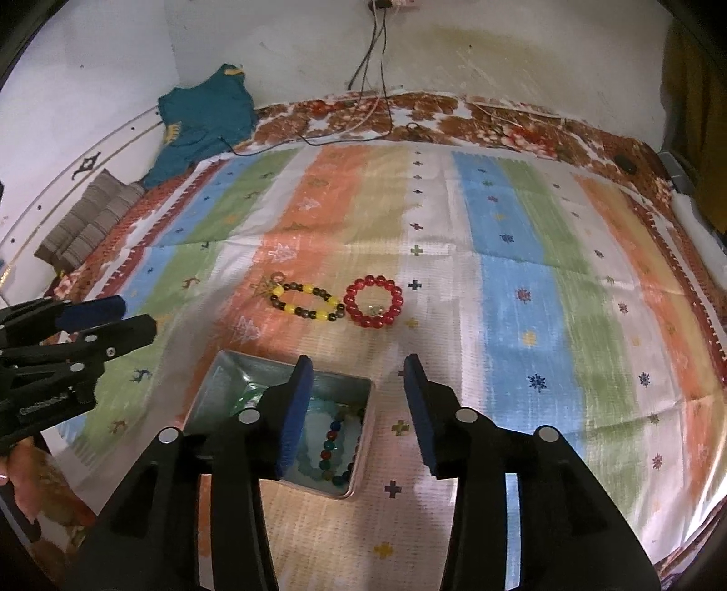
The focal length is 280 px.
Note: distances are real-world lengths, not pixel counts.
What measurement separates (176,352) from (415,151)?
622mm

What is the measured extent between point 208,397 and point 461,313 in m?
0.27

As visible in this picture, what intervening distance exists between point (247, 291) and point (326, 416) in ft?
0.65

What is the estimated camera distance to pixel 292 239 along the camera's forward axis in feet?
1.33

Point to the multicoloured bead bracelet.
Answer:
[326, 454]

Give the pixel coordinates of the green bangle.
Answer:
(247, 396)

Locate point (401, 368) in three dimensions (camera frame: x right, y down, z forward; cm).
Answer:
(3.9, 7.1, 27.1)

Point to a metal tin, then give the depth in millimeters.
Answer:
(213, 377), 209 millimeters

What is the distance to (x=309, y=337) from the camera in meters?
0.30

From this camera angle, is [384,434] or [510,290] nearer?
[384,434]

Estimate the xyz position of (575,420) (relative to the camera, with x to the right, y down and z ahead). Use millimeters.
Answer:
(217, 126, 204)

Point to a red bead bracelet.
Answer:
(374, 300)

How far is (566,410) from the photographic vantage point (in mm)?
213

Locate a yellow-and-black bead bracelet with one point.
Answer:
[307, 302]

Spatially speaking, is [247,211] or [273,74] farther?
[273,74]

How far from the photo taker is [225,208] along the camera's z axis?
495 mm

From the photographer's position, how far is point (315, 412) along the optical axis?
24.0cm

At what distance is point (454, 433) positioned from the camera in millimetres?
71

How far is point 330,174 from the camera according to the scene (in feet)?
1.74

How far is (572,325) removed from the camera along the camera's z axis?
27.6 centimetres

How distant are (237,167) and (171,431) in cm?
73.4
